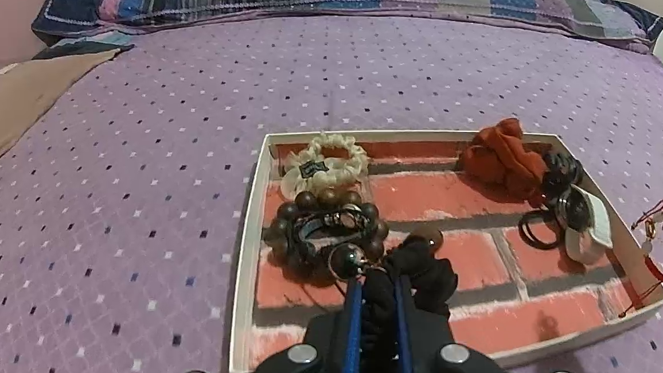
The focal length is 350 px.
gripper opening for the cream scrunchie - 7.7 centimeters
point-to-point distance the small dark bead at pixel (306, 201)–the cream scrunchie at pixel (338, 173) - 3.8 centimeters
